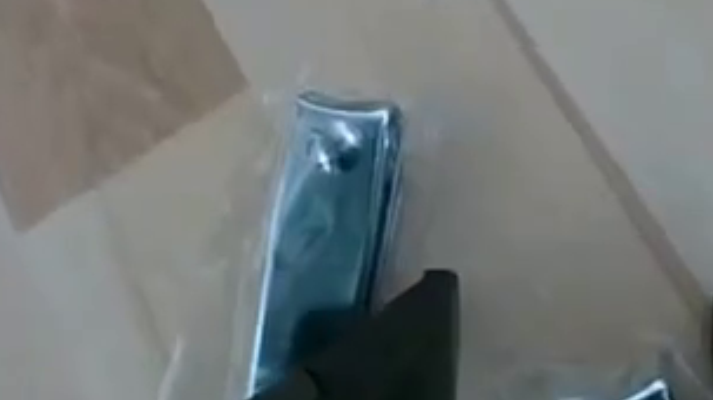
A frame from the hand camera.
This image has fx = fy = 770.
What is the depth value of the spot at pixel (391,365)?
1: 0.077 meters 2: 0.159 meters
1
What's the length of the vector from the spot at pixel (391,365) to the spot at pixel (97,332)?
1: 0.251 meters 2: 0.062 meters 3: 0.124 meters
2
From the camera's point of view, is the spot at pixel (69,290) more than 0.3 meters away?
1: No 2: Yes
1
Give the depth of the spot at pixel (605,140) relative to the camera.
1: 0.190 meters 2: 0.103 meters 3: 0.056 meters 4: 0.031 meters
2
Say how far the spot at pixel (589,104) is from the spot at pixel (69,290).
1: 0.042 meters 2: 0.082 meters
2
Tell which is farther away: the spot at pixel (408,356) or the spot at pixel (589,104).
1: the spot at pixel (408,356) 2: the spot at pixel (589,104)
2
